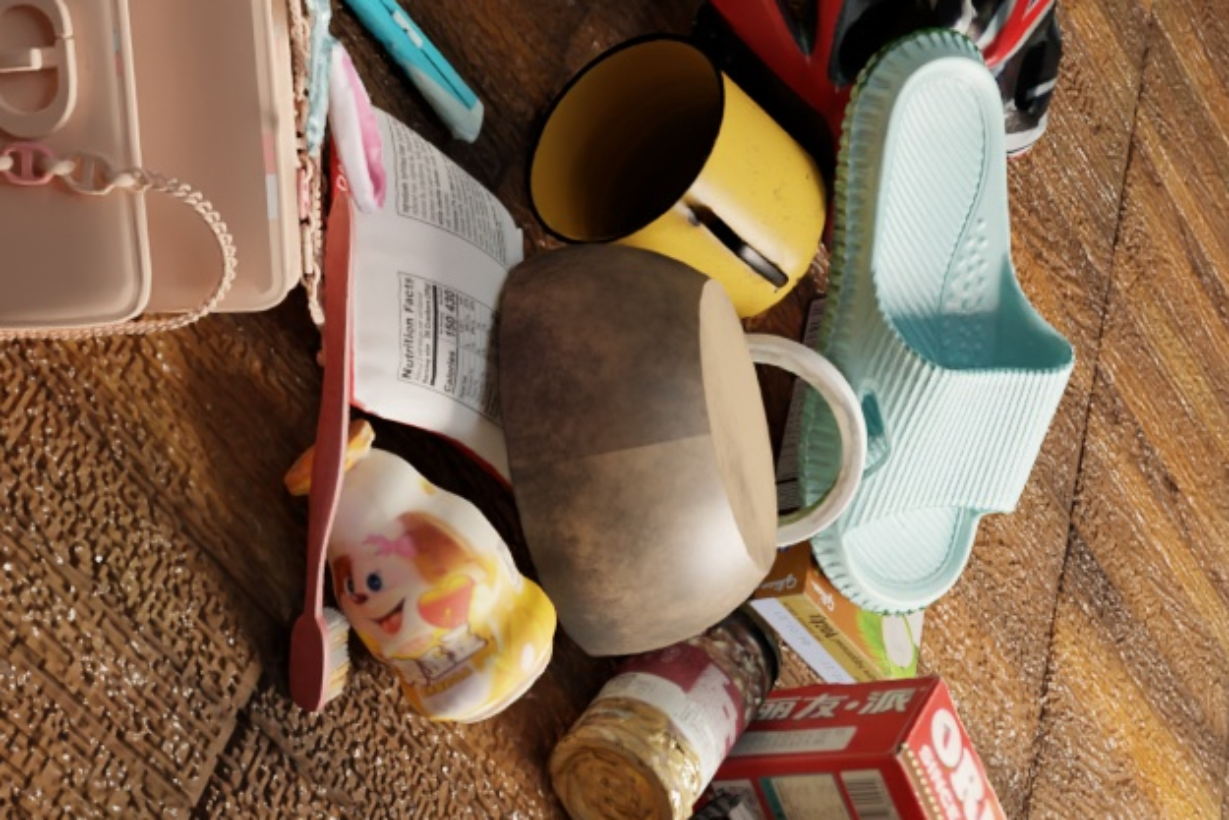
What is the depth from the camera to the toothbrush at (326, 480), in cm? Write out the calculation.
Edge pixels: (332, 184), (319, 711)
True span across the view ≈ 17.2 cm
Span in the image = √((332 - 319)² + (711 - 184)²) = 527 px
Focal length ≈ 1800 px
Distance = focal length × true span / span in the image = 1800 × 17.2 / 527 = 58.7 cm
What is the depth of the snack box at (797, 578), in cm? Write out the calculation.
Edge pixels: (808, 314), (919, 674)
True span across the view ≈ 19.0 cm
Span in the image = √((919 - 808)² + (674 - 314)²) = 377 px
Distance = focal length × true span / span in the image = 1800 × 19.0 / 377 = 90.7 cm
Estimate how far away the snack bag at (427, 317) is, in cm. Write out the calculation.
Edge pixels: (381, 112), (503, 477)
True span across the view ≈ 14.6 cm
Span in the image = √((503 - 381)² + (477 - 112)²) = 385 px
Distance = focal length × true span / span in the image = 1800 × 14.6 / 385 = 68.3 cm
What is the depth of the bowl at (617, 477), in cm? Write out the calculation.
Edge pixels: (596, 246), (679, 641)
True span across the view ≈ 15.8 cm
Span in the image = √((679 - 596)² + (641 - 246)²) = 404 px
Distance = focal length × true span / span in the image = 1800 × 15.8 / 404 = 70.4 cm
